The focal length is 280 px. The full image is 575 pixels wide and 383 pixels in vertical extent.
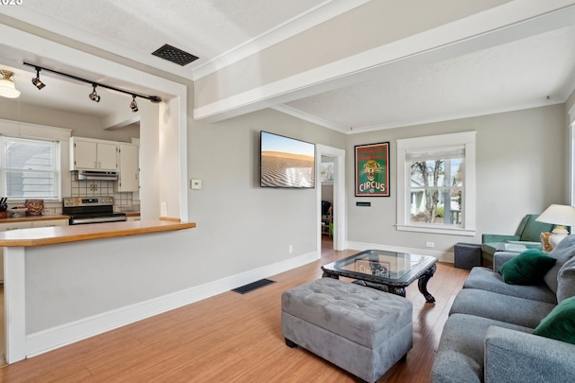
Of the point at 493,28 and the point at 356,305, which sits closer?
the point at 493,28

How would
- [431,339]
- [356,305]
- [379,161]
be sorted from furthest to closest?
[379,161] → [431,339] → [356,305]

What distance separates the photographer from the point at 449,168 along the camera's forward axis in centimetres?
501

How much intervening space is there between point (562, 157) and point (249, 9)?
4.72 metres

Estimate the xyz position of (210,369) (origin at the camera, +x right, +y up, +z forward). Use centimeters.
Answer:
(-55, -126, 196)

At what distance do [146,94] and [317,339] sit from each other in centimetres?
286

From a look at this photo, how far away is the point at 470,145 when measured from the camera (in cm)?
472

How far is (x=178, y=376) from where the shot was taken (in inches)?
74.0

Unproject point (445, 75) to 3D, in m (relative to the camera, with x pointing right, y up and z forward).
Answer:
(1.80, 1.32, 3.24)

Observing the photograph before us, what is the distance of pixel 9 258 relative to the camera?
200cm

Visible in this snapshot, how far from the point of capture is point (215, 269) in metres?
3.41

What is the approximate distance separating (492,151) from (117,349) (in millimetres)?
5533

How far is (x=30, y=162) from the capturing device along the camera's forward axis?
14.2ft

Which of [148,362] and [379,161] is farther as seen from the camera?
[379,161]

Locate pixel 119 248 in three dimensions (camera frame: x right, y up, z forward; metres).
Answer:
(-1.59, -0.54, 2.61)

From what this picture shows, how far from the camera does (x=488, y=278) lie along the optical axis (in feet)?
8.21

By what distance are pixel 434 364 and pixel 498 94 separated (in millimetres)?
4006

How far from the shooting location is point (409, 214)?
5.43 metres

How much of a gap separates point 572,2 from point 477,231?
4.14 meters

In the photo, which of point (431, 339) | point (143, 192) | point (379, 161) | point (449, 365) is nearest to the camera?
point (449, 365)

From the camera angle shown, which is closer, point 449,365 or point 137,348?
point 449,365

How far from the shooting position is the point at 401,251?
210 inches

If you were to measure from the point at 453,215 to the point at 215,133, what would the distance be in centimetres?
428
